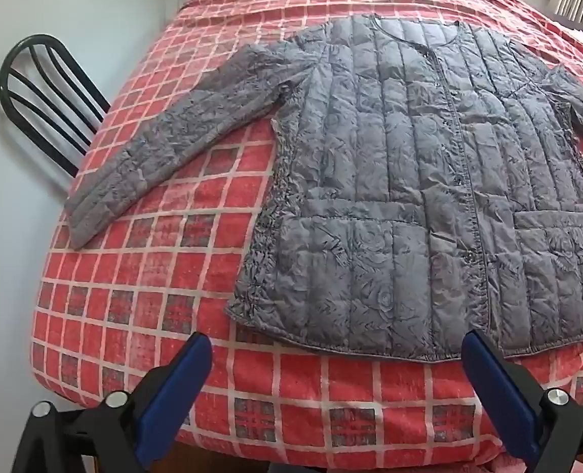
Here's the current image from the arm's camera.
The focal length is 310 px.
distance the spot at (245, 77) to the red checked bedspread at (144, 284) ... 33 centimeters
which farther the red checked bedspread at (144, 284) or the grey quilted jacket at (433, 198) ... The red checked bedspread
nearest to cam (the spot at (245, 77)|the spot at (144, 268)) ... The spot at (144, 268)
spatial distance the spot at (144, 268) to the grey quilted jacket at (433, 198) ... 34 centimeters
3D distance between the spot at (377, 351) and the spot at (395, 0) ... 69 centimeters
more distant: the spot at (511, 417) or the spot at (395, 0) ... The spot at (395, 0)
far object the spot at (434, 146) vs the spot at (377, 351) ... The spot at (434, 146)
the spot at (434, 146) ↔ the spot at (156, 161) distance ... 37 centimeters
